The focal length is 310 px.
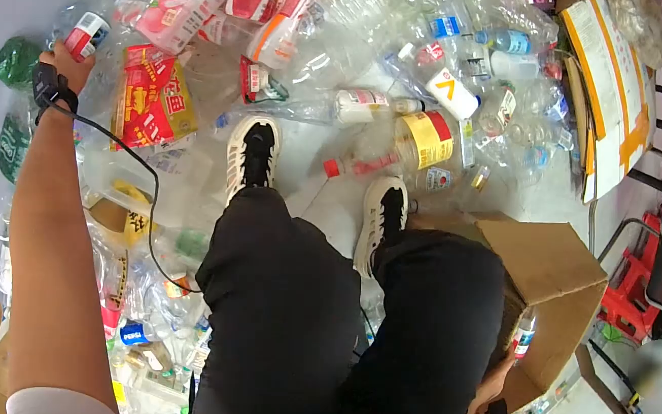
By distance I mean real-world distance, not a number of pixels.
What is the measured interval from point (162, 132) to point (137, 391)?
0.87 metres

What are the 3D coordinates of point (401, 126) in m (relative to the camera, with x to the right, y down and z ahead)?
(0.158, -0.174, 0.656)

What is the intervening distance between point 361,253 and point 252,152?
33.8cm

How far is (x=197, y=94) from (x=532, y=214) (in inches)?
39.90

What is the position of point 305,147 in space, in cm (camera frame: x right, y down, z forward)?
(-5.0, -12.1, 62.9)

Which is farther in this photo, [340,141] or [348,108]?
[340,141]

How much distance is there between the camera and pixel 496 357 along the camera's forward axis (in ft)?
1.26

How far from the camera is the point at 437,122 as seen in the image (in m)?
0.59

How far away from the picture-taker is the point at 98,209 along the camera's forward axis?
1.532ft

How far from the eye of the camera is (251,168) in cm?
52.7

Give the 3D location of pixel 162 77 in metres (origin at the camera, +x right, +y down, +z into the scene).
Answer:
(-0.260, -0.209, 0.412)

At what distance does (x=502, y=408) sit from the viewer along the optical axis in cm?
36.1

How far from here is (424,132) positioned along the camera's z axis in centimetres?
58.8

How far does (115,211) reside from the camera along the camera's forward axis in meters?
0.49

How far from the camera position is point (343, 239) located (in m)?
0.73

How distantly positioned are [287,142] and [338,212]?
195mm

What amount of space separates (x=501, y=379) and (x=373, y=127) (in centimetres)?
53.8

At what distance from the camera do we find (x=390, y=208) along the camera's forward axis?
0.64 metres

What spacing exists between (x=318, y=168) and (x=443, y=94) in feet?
0.99
